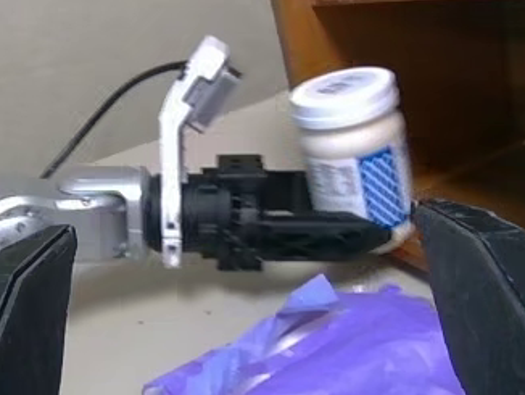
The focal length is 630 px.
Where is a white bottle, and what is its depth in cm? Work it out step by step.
Location: (350, 120)
Opposite edges: (339, 71), (368, 218)
Size in the image = √((368 - 339)² + (218 - 71)²) = 150 px
Real size ≈ 8.7 cm
Distance = focal length · real size / size in the image = 630 · 8.7 / 150 = 36.5 cm
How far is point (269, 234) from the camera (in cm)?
35.4
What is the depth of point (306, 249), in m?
0.357
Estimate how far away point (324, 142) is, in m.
0.345
